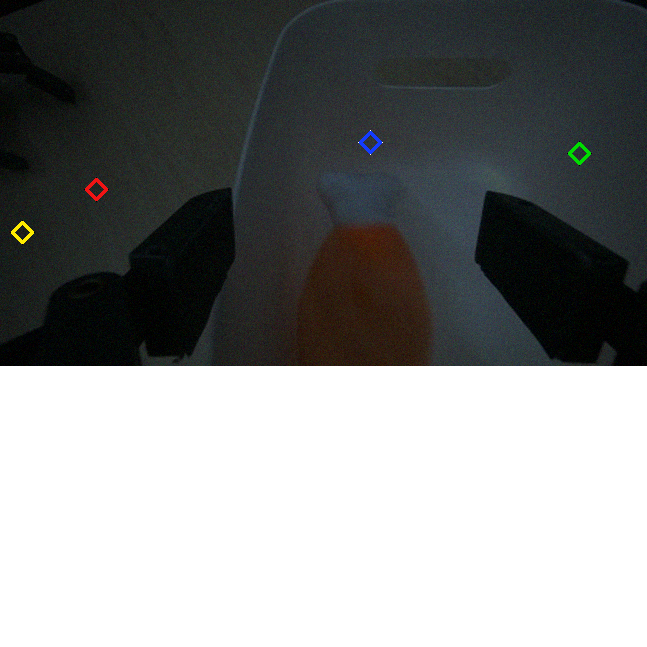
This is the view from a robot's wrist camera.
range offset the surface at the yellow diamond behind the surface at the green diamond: 62 mm
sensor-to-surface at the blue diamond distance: 261 mm
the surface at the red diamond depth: 298 mm
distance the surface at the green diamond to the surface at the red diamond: 384 mm
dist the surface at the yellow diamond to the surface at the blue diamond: 305 mm
